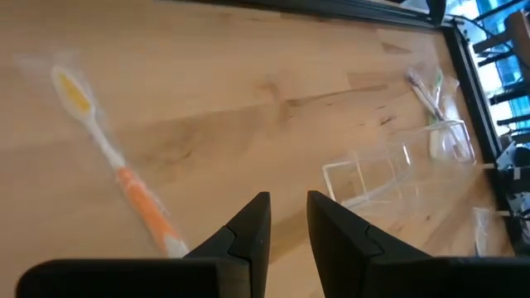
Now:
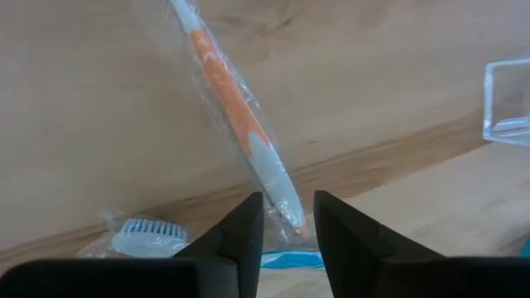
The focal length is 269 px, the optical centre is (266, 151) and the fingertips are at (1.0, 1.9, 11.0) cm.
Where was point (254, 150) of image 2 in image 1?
[169, 247]
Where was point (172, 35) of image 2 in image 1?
[103, 172]
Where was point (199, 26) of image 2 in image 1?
[124, 164]
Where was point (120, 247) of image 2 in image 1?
out of view
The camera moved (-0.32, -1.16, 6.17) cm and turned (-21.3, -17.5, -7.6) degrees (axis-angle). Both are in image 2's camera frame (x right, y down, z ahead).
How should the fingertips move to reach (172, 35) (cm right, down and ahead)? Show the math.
In image 1: (103, 172)
Lens distortion: small, but the point shifts too little to triangulate reliably
Depth ≈ 11.4 cm
Right of the camera = (x - centre x) × depth / focal length = (172 - 266) × 11.4 / 269 = -4.0 cm
Down from the camera = (y - centre y) × depth / focal length = (35 - 151) × 11.4 / 269 = -4.9 cm
Offset = (right, down, depth) - fingertips = (-4.0, -4.9, 11.4) - (1.0, 1.9, 11.0) = (-5.0, -6.8, 0.4) cm
Between the fingers? no
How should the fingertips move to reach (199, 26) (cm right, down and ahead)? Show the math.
In image 1: (124, 164)
Lens distortion: small
With the camera's turn undone = (124, 164) rotated by (21.3, 17.5, 7.6) degrees = (218, 51)
Shift in y = 51 - 26 = 25 px
Pixels from centre = 51 - 151 = -100 px
Depth = (focal length × move down - pixels from centre × move ahead) / shift = (269 × (-1.16) - (-100) × 6.17) / 25 = (-312.04 - (-617)) / 25 = 304.96 / 25 = 12.2 cm
Right of the camera = (x - centre x) × depth / focal length = (199 - 266) × 12.2 / 269 = -3.0 cm
Down from the camera = (y - centre y) × depth / focal length = (26 - 151) × 12.2 / 269 = -5.7 cm
Offset = (right, down, depth) - fingertips = (-3.0, -5.7, 12.2) - (1.0, 1.9, 11.0) = (-4.0, -7.6, 1.2) cm
Between the fingers? no
